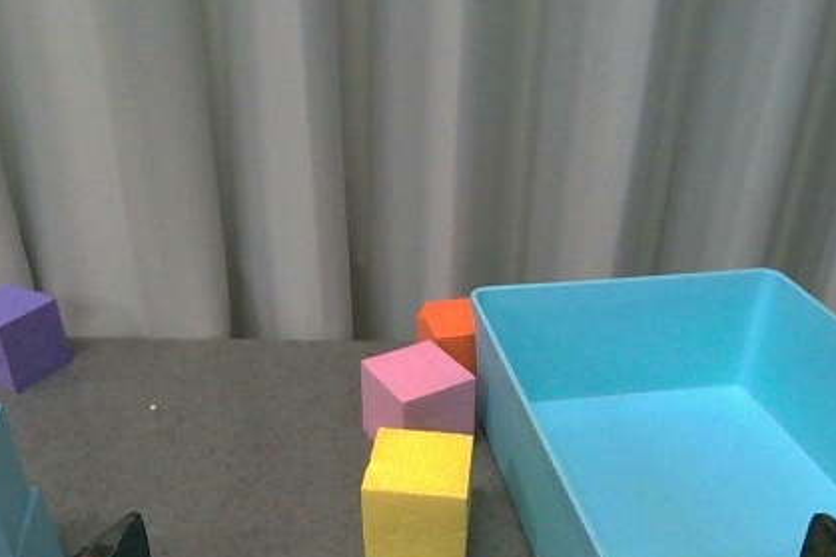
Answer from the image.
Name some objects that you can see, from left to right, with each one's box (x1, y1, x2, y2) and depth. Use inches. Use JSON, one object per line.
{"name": "pink cube", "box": [361, 341, 477, 439], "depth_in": 21.0}
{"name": "orange cube", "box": [417, 297, 477, 375], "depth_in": 24.2}

